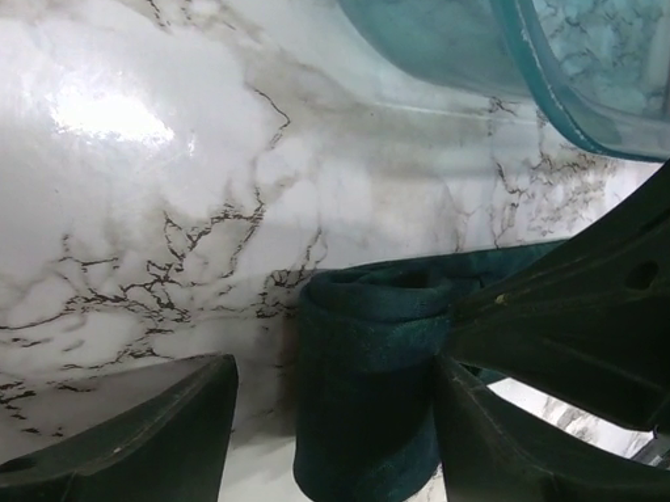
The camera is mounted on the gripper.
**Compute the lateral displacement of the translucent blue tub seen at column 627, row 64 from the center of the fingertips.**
Right by 0.172m.

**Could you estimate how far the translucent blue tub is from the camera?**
0.305m.

